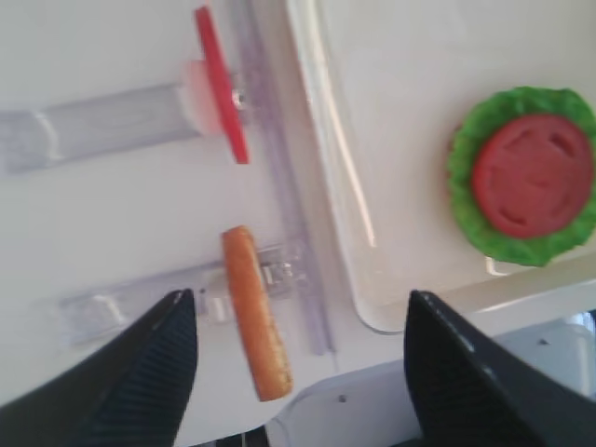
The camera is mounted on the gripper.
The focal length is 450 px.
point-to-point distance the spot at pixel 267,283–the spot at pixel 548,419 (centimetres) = 26
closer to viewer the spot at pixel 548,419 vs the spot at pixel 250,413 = spot at pixel 548,419
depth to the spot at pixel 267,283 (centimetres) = 31
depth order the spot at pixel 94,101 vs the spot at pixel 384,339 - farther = spot at pixel 384,339
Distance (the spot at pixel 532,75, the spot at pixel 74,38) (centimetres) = 29
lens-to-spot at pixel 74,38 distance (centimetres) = 27
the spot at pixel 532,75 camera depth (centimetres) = 31
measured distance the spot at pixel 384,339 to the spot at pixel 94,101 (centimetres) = 25
